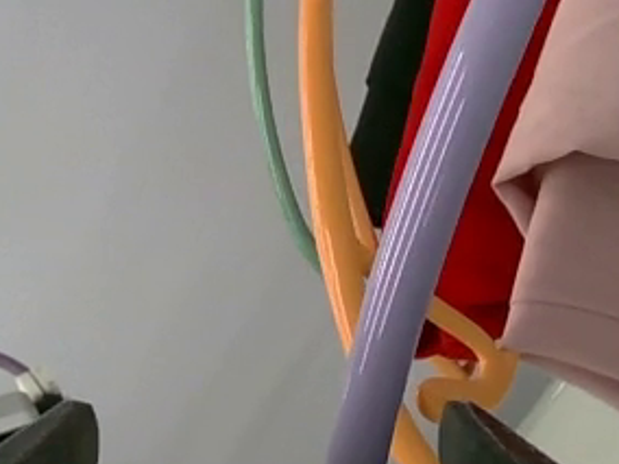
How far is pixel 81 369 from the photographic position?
31.01 inches

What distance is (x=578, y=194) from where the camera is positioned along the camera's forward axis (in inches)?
9.99

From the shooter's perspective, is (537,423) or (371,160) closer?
(371,160)

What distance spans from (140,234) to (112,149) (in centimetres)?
8.0

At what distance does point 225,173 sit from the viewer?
2.415 ft

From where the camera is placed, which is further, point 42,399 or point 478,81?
point 42,399

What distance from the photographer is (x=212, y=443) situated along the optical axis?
84.9 cm

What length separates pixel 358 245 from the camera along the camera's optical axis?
22.4 cm

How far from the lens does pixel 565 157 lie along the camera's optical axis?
0.257m

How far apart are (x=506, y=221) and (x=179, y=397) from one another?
577 millimetres

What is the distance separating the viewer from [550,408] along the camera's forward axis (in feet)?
2.654

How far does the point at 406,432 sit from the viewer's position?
216 mm

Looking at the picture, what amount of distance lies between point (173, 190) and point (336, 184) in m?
0.525

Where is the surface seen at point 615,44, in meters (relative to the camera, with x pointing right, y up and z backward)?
(0.091, 0.055, -0.259)

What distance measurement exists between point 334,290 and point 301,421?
0.660 metres

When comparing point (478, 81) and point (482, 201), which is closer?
point (478, 81)

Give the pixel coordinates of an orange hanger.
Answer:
(319, 92)

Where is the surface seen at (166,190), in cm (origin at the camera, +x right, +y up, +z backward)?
(-12.2, 3.5, -73.3)
